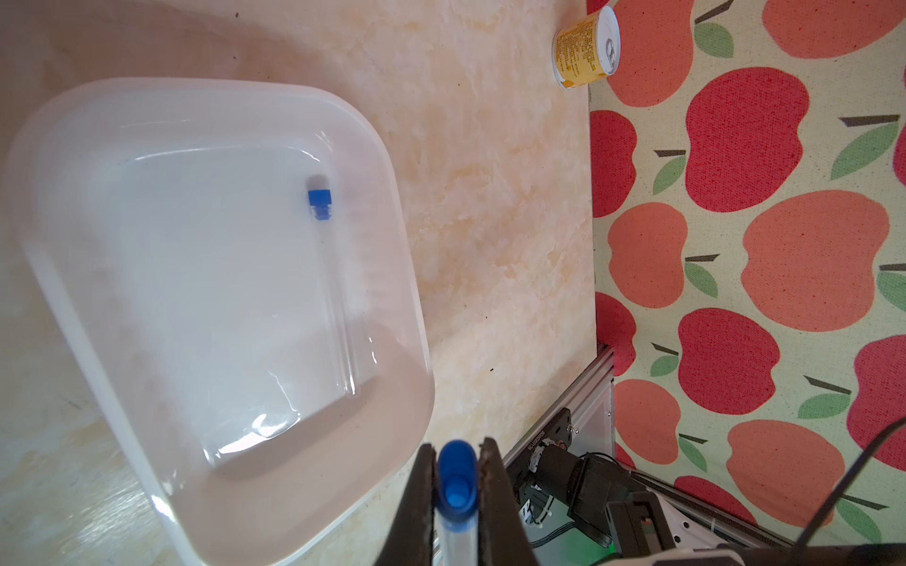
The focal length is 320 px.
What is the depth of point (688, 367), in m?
0.594
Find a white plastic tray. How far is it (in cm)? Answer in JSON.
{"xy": [407, 274], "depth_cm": 22.6}
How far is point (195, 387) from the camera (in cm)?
20.1
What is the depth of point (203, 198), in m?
0.195
